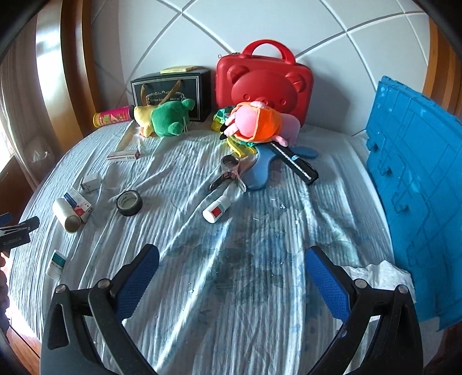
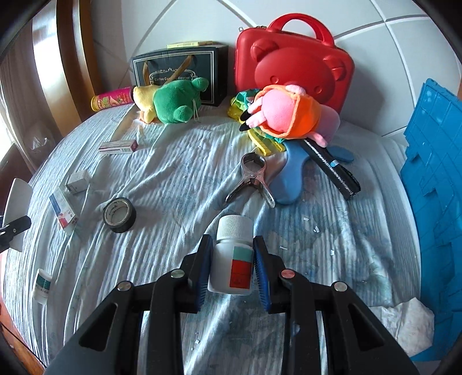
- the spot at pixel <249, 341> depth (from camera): 0.148 metres
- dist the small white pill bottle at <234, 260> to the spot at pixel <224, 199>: 0.163 metres
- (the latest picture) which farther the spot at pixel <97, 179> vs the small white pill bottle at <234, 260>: The spot at pixel <97, 179>
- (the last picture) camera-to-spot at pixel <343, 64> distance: 0.250 metres
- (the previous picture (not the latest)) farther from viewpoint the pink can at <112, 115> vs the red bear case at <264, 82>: The pink can
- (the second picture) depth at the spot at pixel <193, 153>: 0.321 metres
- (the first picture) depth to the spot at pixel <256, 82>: 0.405 metres
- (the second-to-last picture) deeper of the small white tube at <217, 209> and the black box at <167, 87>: The black box
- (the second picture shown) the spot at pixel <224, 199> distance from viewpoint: 0.259 metres
